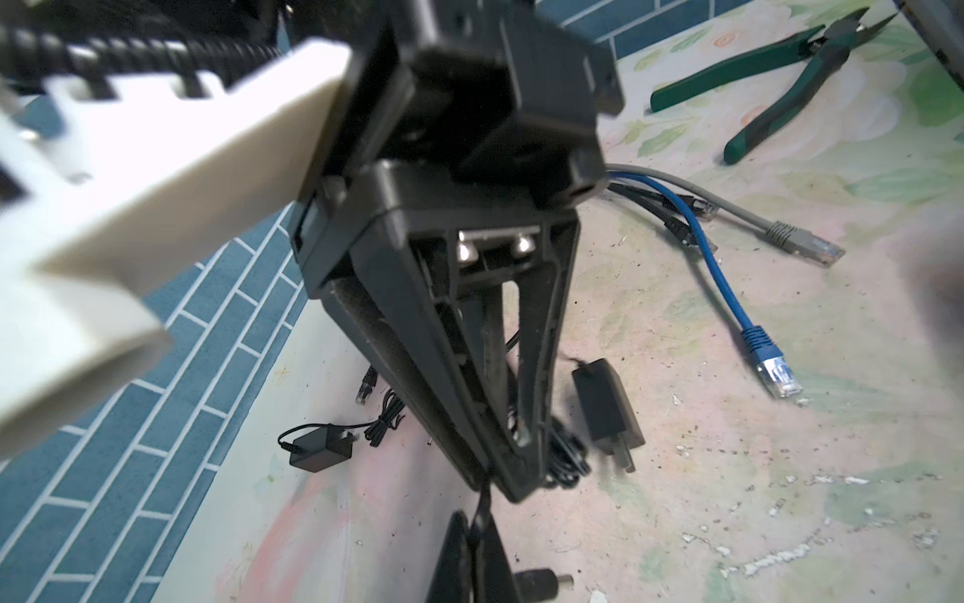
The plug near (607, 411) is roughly 1.2in across.
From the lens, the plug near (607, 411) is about 8.6in away.
